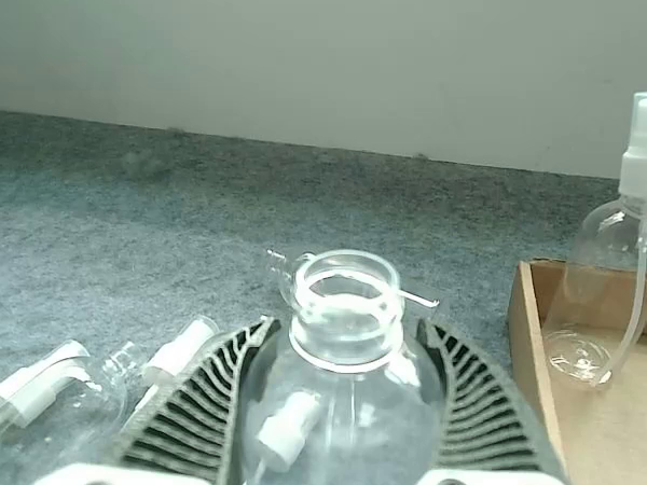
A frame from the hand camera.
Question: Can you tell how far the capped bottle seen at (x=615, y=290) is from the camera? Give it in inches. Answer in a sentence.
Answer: The capped bottle seen at (x=615, y=290) is at a depth of 8.7 inches.

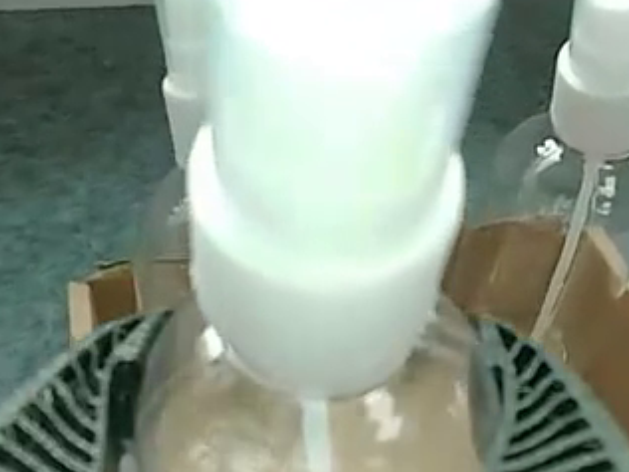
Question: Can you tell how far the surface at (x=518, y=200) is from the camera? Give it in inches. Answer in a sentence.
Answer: The surface at (x=518, y=200) is at a depth of 8.5 inches.

